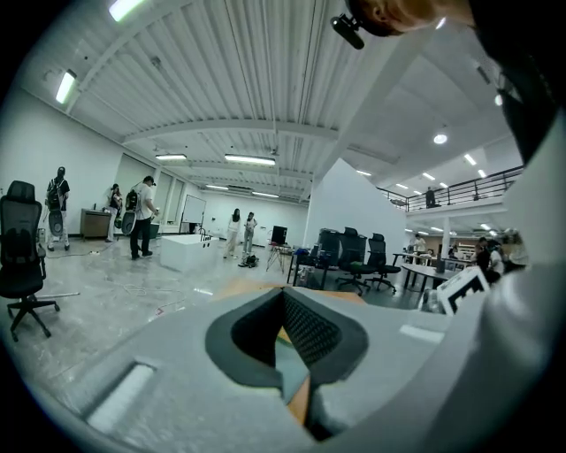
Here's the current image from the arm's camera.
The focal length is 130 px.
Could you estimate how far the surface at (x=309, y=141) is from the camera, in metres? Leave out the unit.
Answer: 2.33
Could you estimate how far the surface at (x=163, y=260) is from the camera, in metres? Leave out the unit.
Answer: 2.30
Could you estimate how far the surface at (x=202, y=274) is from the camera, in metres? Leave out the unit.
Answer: 2.46
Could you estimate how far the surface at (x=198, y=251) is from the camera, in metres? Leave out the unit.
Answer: 2.75
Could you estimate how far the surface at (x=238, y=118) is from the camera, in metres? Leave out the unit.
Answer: 1.87
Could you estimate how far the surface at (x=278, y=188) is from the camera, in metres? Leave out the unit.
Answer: 4.82
